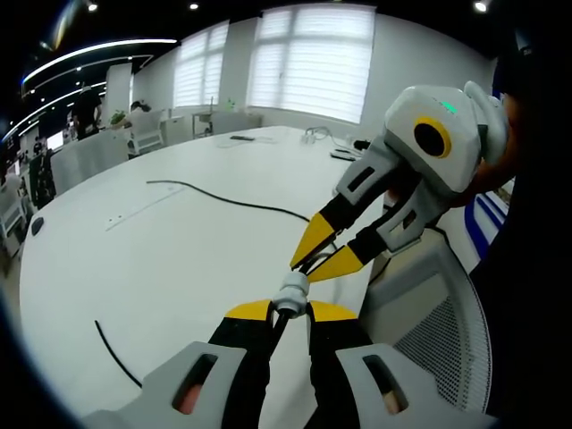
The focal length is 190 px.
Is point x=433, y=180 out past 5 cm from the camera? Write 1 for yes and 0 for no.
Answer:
1
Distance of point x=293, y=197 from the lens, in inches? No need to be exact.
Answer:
23 in.
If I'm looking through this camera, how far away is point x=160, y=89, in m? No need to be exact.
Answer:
3.47 m.
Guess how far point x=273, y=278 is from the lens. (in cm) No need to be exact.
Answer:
32 cm.
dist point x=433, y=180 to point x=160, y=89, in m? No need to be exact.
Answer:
6.13 m.
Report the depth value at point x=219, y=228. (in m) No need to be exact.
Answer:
0.41 m.
